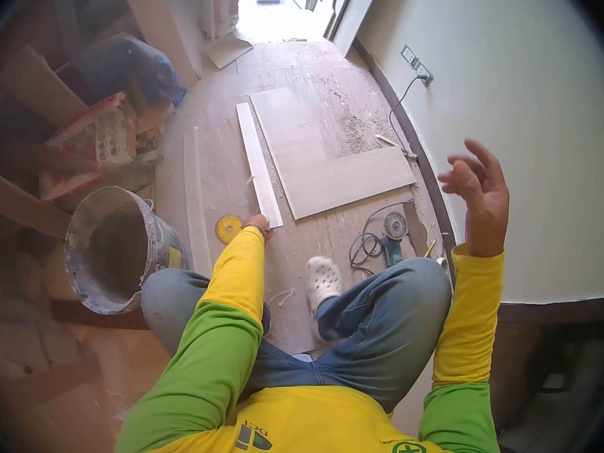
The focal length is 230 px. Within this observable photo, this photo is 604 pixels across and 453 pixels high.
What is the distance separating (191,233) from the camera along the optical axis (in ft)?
2.419

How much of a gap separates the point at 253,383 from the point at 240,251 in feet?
0.798

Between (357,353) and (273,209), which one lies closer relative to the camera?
(357,353)

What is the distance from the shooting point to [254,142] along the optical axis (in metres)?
0.776

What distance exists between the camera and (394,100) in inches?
38.99

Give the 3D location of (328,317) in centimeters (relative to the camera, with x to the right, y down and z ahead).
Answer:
(7.2, 24.3, 59.0)

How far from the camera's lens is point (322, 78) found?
0.999 meters

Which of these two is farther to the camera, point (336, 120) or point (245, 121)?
point (336, 120)

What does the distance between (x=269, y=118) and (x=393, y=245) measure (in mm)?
691

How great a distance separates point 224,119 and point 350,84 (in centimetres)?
65.4

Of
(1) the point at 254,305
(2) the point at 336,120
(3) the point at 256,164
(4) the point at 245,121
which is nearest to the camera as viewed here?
(1) the point at 254,305

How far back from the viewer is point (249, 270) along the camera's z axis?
0.382m

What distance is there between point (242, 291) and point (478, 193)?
0.339m

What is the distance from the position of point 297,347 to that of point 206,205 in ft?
1.891

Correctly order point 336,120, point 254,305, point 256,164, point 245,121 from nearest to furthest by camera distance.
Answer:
point 254,305
point 256,164
point 245,121
point 336,120

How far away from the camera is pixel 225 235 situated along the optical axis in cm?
75.6

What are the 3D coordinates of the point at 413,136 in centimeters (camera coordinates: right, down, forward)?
(51.3, -41.2, 93.1)

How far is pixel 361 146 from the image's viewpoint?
0.918m

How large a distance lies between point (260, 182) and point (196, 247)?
0.309 meters

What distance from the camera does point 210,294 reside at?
31.4cm

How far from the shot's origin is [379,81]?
106.8cm

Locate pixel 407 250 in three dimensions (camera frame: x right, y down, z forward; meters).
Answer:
(0.410, 0.092, 0.837)
